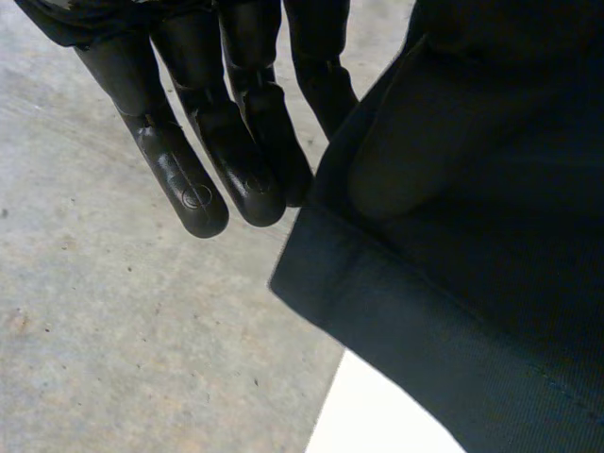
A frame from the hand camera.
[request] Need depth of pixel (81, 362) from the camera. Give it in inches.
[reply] about 18.4 inches
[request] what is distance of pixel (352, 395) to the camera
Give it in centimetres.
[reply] about 44.0 centimetres
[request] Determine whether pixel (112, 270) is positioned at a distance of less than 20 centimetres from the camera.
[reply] no
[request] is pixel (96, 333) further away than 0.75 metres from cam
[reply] no
